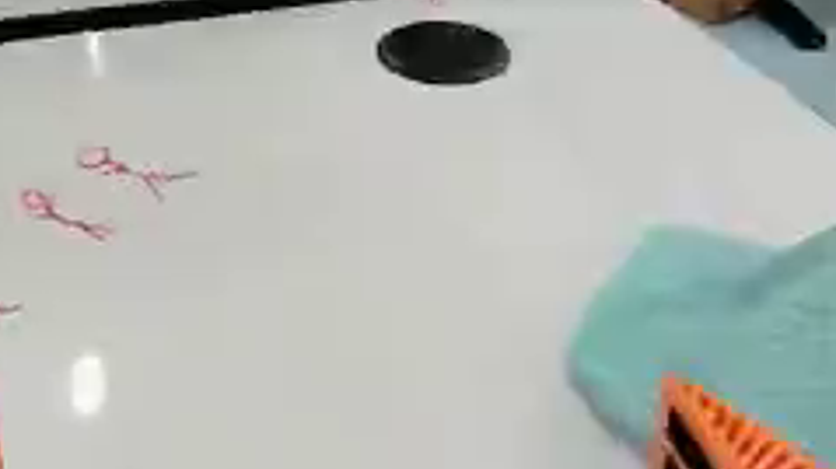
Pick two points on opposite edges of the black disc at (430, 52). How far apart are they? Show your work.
Physical size: about 8.8 cm
Endpoints: (379, 52), (508, 52)
Size in the image = 508 - 379 = 129 px
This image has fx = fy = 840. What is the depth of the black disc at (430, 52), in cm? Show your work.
Depth = focal length * physical size / size in the image = 840 * 8.8 / 129 = 57.3 cm
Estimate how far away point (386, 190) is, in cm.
45.2
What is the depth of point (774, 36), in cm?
224.5
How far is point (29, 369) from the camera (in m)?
0.351
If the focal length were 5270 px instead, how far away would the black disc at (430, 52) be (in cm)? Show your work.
Depth = focal length * physical size / size in the image = 5270 * 8.8 / 129 = 359.5 cm
